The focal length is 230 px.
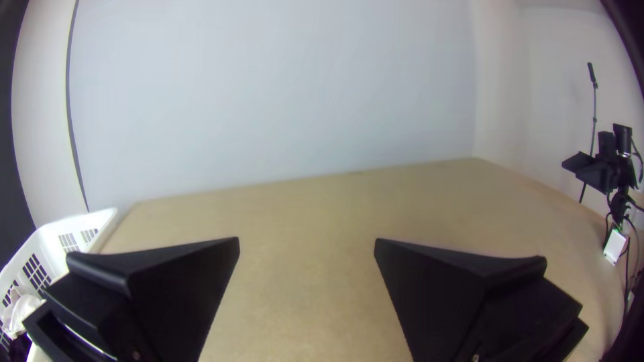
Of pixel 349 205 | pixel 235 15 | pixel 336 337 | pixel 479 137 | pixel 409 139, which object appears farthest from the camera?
pixel 479 137

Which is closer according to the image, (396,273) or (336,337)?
(396,273)

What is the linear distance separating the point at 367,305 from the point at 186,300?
20.2cm

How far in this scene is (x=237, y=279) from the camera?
0.26 m

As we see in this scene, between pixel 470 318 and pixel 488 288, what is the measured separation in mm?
11

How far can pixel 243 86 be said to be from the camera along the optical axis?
2.115 feet

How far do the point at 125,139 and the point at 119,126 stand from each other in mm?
51

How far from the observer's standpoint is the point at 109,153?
587mm

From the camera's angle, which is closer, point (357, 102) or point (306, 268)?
point (306, 268)

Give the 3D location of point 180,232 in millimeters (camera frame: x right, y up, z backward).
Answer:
(-218, -81, -354)

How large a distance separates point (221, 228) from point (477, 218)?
46.2 cm

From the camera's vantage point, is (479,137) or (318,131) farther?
(479,137)

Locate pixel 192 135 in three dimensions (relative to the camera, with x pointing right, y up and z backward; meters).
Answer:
(-0.358, 0.160, -0.656)

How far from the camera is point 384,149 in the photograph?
0.86 m

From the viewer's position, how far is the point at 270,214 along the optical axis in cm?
40.6

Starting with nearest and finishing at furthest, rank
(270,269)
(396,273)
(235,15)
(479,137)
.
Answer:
(396,273) < (270,269) < (235,15) < (479,137)

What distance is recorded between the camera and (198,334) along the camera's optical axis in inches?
2.48

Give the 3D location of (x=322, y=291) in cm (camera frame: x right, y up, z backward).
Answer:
(1.8, -11.6, -23.4)

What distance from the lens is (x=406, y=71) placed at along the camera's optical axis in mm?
758

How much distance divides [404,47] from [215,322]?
97.1cm

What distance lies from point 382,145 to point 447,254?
84.1 centimetres

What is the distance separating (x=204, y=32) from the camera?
542 millimetres

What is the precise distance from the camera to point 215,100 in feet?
2.09
